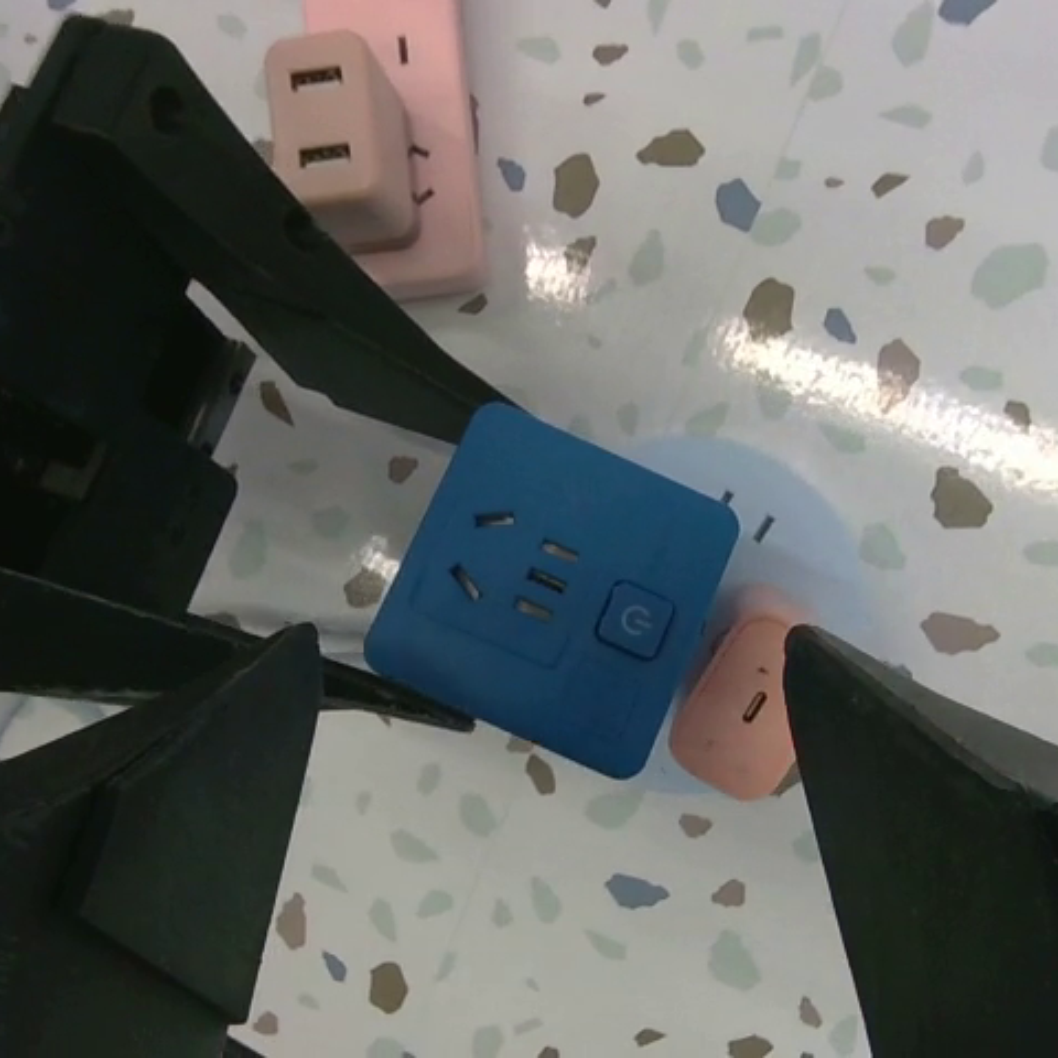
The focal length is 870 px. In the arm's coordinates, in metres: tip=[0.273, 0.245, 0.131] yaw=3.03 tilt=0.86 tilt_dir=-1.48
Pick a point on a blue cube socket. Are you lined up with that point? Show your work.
Blue cube socket: at (563, 567)
Where the gripper would land, going straight down: (573, 631)
Offset right in the image ~ -0.002 m
Offset up in the image ~ 0.013 m
Image right, in the arm's axes = (cos(yaw), sin(yaw)) = (cos(3.03), sin(3.03)) = (-0.994, 0.111)
Image up, in the arm's axes = (-sin(yaw), cos(yaw)) = (-0.111, -0.994)
Move = offset right * image right + offset up * image up = -0.002 * (-0.994, 0.111) + 0.013 * (-0.111, -0.994) = (0.001, -0.013) m
New position = tip + move = (0.273, 0.245) + (0.001, -0.013) = (0.274, 0.232) m
Length of the move = sqrt(0.001**2 + (-0.013)**2) = 0.013 m
Lined up (within 0.02 m)? 0.013 < 0.02, so yes
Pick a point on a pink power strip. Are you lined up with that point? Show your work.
Pink power strip: at (415, 34)
Where the gripper would land, going straight down: (573, 631)
Offset right in the image ~ -0.062 m
Offset up in the image ~ 0.158 m
Image right, in the arm's axes = (cos(yaw), sin(yaw)) = (cos(3.03), sin(3.03)) = (-0.994, 0.111)
Image up, in the arm's axes = (-sin(yaw), cos(yaw)) = (-0.111, -0.994)
Move = offset right * image right + offset up * image up = -0.062 * (-0.994, 0.111) + 0.158 * (-0.111, -0.994) = (0.044, -0.164) m
New position = tip + move = (0.273, 0.245) + (0.044, -0.164) = (0.317, 0.081) m
Length of the move = sqrt(0.044**2 + (-0.164)**2) = 0.170 m
Lined up (within 0.02 m)? 0.170 >= 0.02, so no
